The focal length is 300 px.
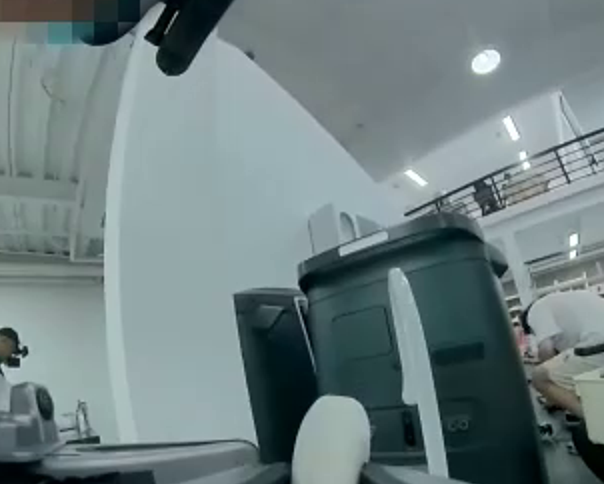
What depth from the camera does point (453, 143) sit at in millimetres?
5548

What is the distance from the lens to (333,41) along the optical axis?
418.2cm

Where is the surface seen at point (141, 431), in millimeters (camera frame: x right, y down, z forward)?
(-282, 302, 416)

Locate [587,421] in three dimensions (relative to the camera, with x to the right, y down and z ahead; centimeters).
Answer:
(57.2, 32.6, 37.8)

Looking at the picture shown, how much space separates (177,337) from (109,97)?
183.2cm

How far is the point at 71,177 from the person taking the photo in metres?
2.344

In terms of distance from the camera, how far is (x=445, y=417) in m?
0.536

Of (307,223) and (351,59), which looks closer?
(307,223)

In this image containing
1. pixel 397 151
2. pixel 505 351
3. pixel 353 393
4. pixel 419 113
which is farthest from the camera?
pixel 397 151

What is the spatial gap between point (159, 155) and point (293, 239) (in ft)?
5.206

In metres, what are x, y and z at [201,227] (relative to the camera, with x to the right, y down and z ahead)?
(-0.225, -0.037, 0.677)

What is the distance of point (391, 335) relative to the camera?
66.0 cm

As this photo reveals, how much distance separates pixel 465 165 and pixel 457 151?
0.315m

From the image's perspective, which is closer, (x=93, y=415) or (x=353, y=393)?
(x=353, y=393)

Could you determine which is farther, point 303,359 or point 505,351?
point 303,359

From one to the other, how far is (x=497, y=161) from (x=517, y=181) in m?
0.558

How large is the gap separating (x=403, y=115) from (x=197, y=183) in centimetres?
549.4

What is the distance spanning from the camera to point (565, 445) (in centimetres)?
107.2

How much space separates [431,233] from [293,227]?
5.509 feet

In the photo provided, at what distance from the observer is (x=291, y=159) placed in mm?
2636

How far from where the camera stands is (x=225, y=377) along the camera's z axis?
562 mm

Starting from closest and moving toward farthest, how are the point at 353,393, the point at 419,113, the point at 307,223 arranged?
the point at 353,393, the point at 307,223, the point at 419,113

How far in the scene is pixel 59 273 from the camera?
303.6 centimetres
